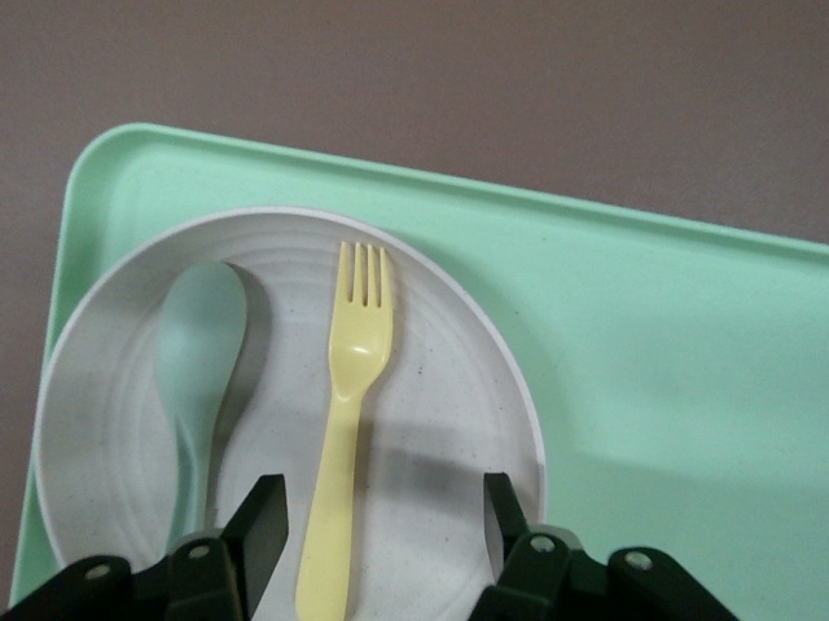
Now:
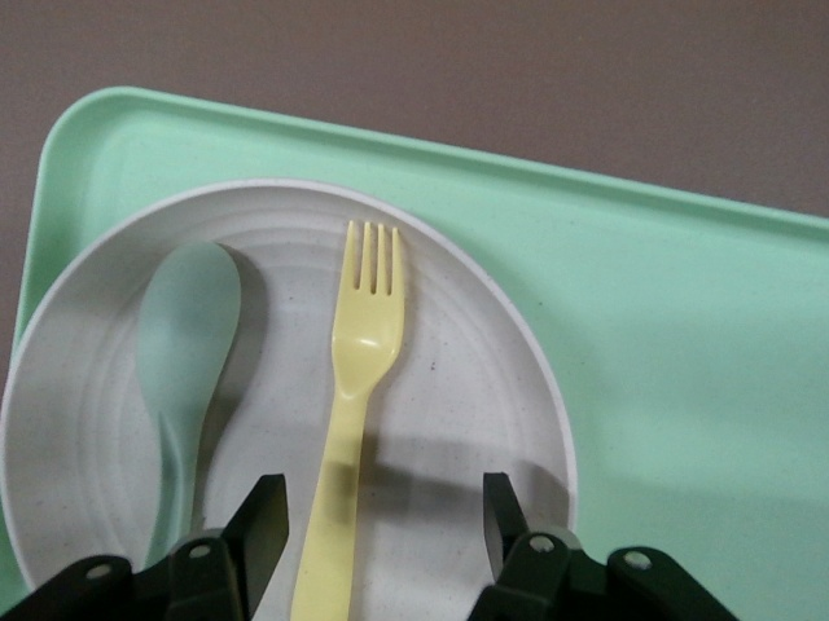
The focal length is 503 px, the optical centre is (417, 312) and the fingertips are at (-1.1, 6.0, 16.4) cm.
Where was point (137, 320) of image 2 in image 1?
[155, 332]
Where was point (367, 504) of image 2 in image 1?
[363, 495]
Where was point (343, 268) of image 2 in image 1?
[338, 283]
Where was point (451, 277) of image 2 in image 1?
[434, 291]
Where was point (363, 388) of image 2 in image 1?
[357, 391]
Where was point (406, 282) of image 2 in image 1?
[394, 296]
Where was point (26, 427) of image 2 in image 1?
[58, 429]
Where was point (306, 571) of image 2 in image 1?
[308, 556]
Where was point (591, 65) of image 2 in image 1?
[561, 96]
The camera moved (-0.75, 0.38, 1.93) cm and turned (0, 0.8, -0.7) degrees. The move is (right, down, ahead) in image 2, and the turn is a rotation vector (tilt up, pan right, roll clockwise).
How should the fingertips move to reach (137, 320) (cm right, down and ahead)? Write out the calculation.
Same point in image 1: (155, 332)
Lens distortion: small
Without the rotation = (155, 332) rotated by (0, -0.8, 0.7) degrees = (146, 329)
Parallax in x = 146 - 137 = 9 px, too small to triangulate
Depth by eye ~ 18.4 cm
Right of the camera = (x - centre x) * depth / focal length = (137 - 417) * 18.4 / 503 = -10.2 cm
Down from the camera = (y - centre y) * depth / focal length = (320 - 312) * 18.4 / 503 = 0.3 cm
Offset = (right, down, depth) - fingertips = (-10.2, 0.3, 18.4) - (-1.1, 6.0, 16.4) = (-9.1, -5.7, 2.0) cm
Is that point where the fingertips would close? no
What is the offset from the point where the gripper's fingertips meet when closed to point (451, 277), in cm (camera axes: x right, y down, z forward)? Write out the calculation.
Same point in image 1: (434, 291)
Lens distortion: small
Without the rotation = (434, 291) rotated by (0, -0.8, 0.7) degrees = (427, 291)
Parallax in x = 427 - 451 = -24 px
Pixels from centre = 427 - 417 = 10 px
Depth = (focal length * move right - pixels from centre * move ahead) / parallax = (503 * (-0.75) - 10 * 1.93) / (-24) = (-377.25 - 19.3) / (-24) = -396.55 / (-24) = 16.5 cm
Right of the camera = (x - centre x) * depth / focal length = (451 - 417) * 16.5 / 503 = 1.1 cm
Down from the camera = (y - centre y) * depth / focal length = (277 - 312) * 16.5 / 503 = -1.1 cm
Offset = (right, down, depth) - fingertips = (1.1, -1.1, 16.5) - (-1.1, 6.0, 16.4) = (2.2, -7.1, 0.1) cm
Is that point where the fingertips would close? no
